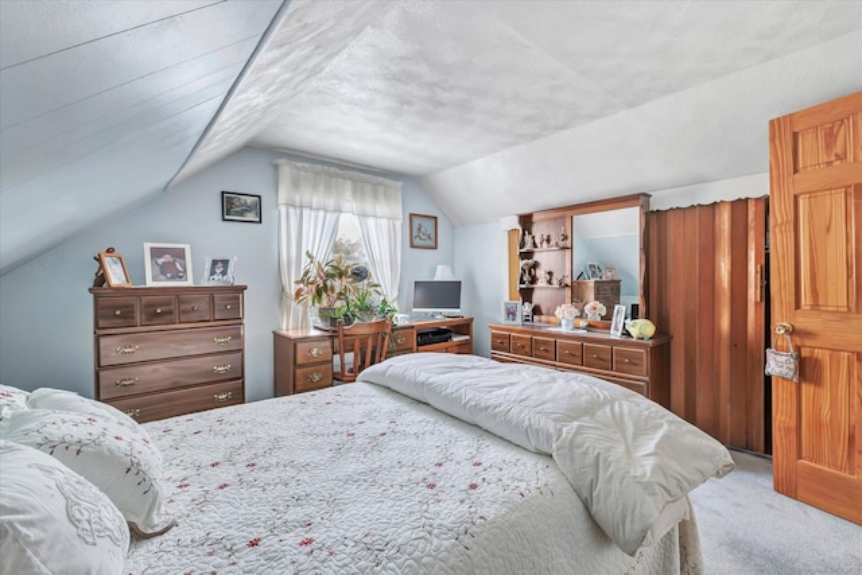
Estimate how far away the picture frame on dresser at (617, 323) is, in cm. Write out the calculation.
Edges: (620, 304), (615, 337)
Real size ≈ 28.9 cm
Size in the image = sqrt((620 - 615)^2 + (337 - 304)^2) = 33 px
Focal length ≈ 380 px
Depth = focal length * real size / size in the image = 380 * 28.9 / 33 = 332.8 cm
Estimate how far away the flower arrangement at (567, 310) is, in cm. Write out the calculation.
Edges: (554, 313), (580, 311)
Real size ≈ 24.2 cm
Size in the image = sqrt((580 - 554)^2 + (313 - 311)^2) = 26 px
Depth = focal length * real size / size in the image = 380 * 24.2 / 26 = 353.7 cm
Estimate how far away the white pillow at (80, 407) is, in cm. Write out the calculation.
Edges: (27, 401), (146, 432)
Real size ≈ 37.6 cm
Size in the image = sqrt((146 - 27)^2 + (432 - 401)^2) = 123 px
Depth = focal length * real size / size in the image = 380 * 37.6 / 123 = 116.2 cm
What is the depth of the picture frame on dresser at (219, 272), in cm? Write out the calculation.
Edges: (203, 270), (234, 270)
Real size ≈ 24.0 cm
Size in the image = 234 - 203 = 31 px
Depth = focal length * real size / size in the image = 380 * 24.0 / 31 = 294.2 cm
